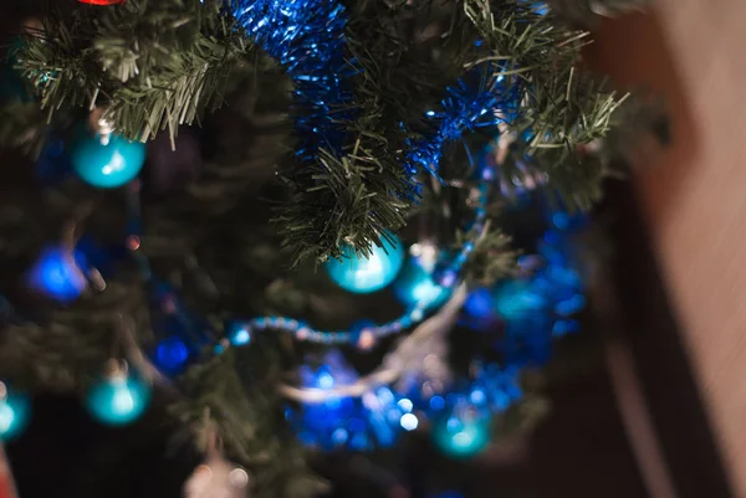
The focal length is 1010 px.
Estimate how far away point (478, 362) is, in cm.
91.4
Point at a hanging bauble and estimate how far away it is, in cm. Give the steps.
Location: (368, 266)
Opposite edges: (333, 280), (403, 253)
Apparent size = sqrt((403 - 333)^2 + (280 - 253)^2) = 75 px
True size: about 5.3 cm
Depth = focal length * true size / apparent size = 1010 * 5.3 / 75 = 71.4 cm
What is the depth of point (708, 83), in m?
0.911
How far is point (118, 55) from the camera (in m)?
0.568
